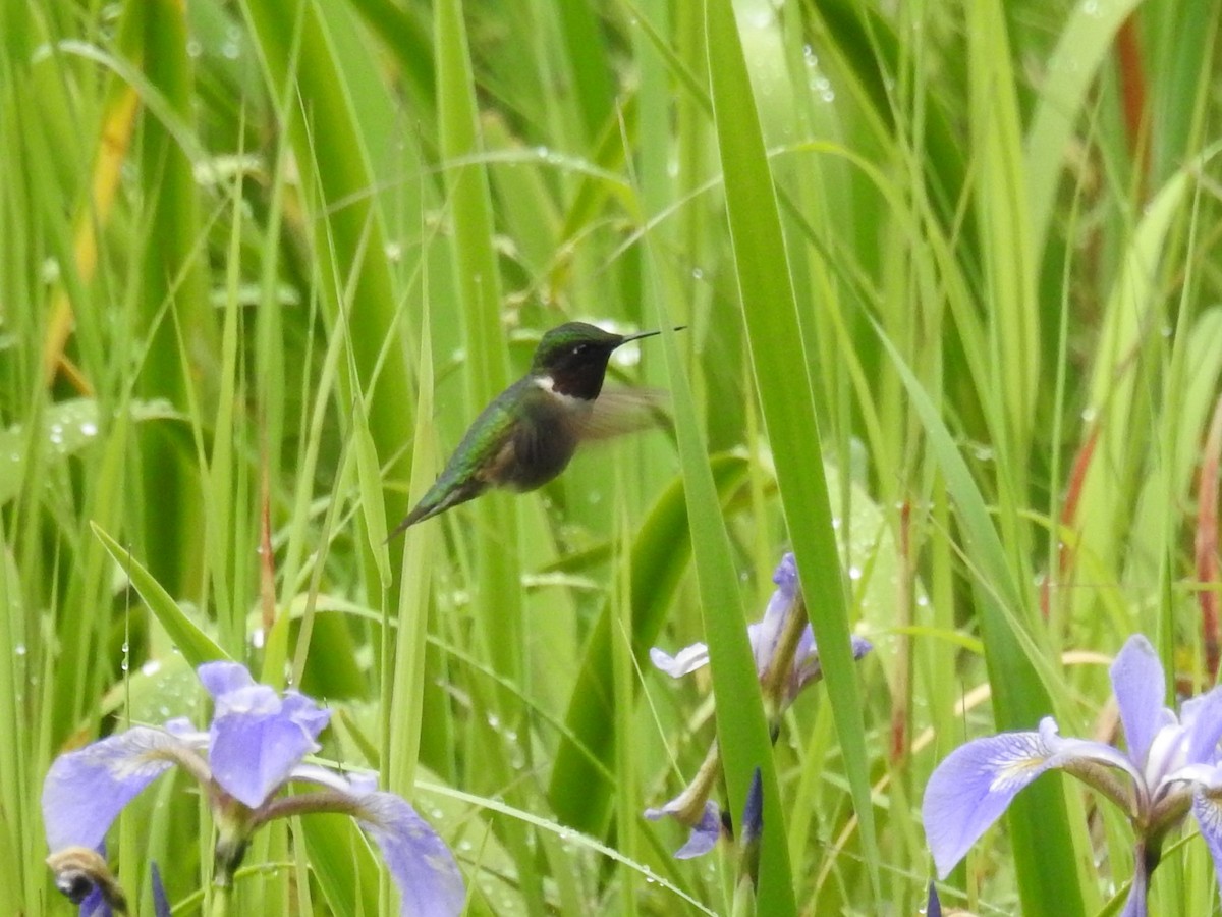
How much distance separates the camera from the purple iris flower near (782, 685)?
608 millimetres
